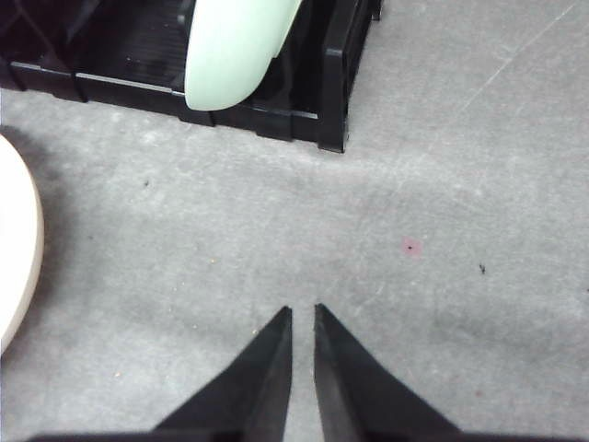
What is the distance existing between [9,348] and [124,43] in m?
0.206

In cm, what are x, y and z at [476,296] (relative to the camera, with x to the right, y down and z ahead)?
(8.8, 3.8, 21.1)

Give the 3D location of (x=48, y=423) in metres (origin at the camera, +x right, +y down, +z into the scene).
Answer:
(-0.125, 0.100, 0.205)

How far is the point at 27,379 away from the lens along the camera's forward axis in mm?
214

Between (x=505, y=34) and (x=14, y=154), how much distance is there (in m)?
0.310

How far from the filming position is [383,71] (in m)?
0.269

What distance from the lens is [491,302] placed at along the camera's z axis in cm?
20.9

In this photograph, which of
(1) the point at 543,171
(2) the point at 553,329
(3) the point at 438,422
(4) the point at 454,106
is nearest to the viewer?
(3) the point at 438,422

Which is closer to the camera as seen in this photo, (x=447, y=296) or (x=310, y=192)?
(x=447, y=296)

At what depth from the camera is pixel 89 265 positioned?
235mm

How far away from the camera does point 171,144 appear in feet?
0.858

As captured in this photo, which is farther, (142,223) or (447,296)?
(142,223)

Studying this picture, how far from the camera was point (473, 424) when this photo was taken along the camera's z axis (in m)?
0.190

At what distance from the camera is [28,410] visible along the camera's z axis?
208 mm

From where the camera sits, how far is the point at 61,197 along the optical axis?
0.831 feet

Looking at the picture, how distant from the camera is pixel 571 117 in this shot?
245mm

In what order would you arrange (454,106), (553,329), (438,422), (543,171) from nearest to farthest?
1. (438,422)
2. (553,329)
3. (543,171)
4. (454,106)

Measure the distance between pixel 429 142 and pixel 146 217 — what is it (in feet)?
0.564

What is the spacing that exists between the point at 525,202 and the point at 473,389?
10.3cm

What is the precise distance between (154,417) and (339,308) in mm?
104

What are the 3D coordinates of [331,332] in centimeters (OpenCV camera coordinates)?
(0.7, 2.8, 10.5)

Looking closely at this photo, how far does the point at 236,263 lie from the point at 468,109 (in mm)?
166

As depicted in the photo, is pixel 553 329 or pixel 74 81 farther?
pixel 74 81
